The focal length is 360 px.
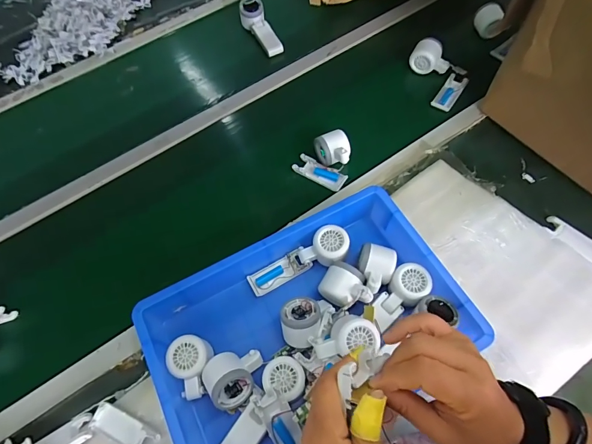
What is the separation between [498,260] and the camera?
23.26 inches

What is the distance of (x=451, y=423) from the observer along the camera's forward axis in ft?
0.85

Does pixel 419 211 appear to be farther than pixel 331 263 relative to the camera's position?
Yes

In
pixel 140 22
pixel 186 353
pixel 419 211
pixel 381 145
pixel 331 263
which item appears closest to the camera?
pixel 186 353

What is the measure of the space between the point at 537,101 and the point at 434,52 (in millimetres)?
249

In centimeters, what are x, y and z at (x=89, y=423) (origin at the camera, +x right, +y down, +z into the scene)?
(-29.5, 28.9, 52.1)

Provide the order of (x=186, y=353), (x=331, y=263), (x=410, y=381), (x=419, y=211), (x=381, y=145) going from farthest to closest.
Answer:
(x=381, y=145) > (x=419, y=211) > (x=331, y=263) > (x=186, y=353) > (x=410, y=381)

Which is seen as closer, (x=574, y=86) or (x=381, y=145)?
(x=574, y=86)

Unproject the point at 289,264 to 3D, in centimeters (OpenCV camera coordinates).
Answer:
(-1.1, 7.1, 60.3)

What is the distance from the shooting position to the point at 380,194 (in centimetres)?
59.6

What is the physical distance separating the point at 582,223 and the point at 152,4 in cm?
114.3

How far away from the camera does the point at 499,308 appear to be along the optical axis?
0.56m

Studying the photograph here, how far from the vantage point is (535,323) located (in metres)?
0.55

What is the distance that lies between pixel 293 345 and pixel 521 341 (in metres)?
0.34

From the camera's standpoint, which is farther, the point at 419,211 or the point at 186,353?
the point at 419,211

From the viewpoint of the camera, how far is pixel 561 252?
0.60m

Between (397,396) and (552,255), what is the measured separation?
0.48 metres

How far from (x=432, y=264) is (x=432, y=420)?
0.998ft

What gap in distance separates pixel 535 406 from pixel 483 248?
0.35 meters

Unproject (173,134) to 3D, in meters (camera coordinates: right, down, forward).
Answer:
(-0.257, -0.185, 0.766)

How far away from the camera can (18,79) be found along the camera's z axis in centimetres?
88.5

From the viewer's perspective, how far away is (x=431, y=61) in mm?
780

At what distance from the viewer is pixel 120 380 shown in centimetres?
56.3
